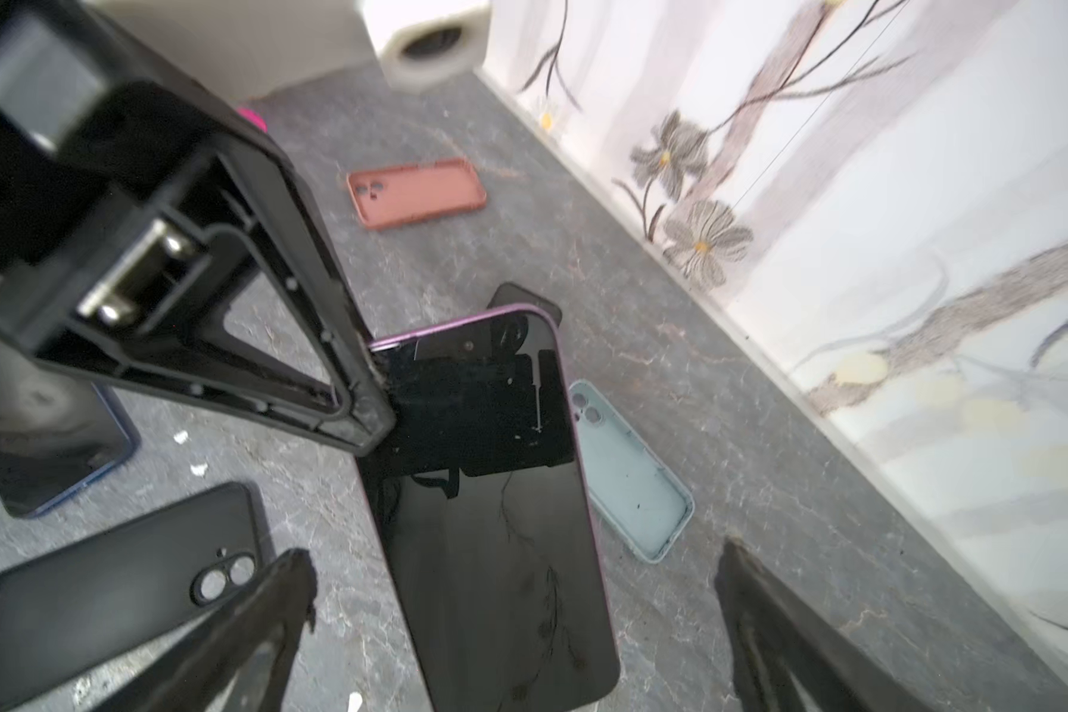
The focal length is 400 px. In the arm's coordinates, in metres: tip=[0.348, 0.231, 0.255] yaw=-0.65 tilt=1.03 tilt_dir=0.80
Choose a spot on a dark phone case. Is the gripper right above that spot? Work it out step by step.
Dark phone case: at (81, 604)
Where the gripper would land: (479, 583)
Gap right in the picture ≈ -0.228 m
Gap up in the picture ≈ -0.002 m
Picture right, in the arm's axes = (cos(yaw), sin(yaw)) = (cos(-0.65), sin(-0.65)) = (0.796, -0.605)
Picture up, in the arm's axes = (-sin(yaw), cos(yaw)) = (0.605, 0.796)
Move = gap right × picture right + gap up × picture up = -0.228 × (0.796, -0.605) + (-0.002) × (0.605, 0.796) = (-0.183, 0.136) m
Target = tip + move = (0.348, 0.231) + (-0.183, 0.136) = (0.165, 0.367) m
Distance to move = √((-0.183)² + 0.136²) = 0.228 m
Lined up (within 0.02 m)? 0.228 ≥ 0.02, so no
